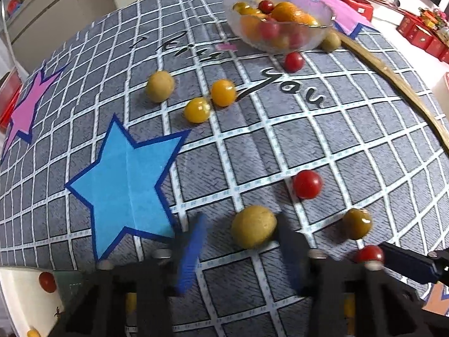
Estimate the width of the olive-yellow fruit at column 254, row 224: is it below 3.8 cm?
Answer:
Yes.
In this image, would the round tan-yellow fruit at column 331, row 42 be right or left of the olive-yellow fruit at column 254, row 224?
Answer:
right
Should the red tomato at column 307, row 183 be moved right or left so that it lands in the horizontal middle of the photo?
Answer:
left
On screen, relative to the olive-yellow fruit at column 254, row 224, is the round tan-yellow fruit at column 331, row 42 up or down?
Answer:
up
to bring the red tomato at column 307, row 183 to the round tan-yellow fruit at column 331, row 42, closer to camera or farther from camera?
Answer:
farther
